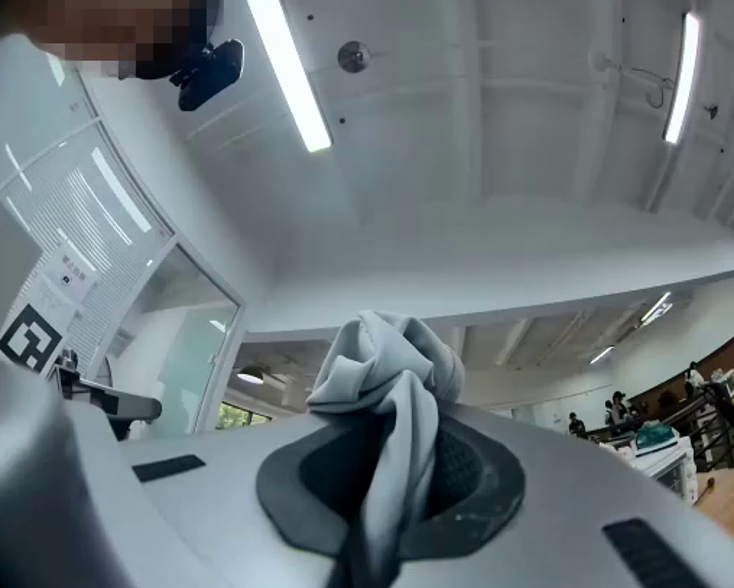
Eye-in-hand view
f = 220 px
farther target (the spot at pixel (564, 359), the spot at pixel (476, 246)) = spot at pixel (564, 359)
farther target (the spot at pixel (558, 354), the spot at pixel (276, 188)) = spot at pixel (558, 354)
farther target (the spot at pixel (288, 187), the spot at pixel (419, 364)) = spot at pixel (288, 187)
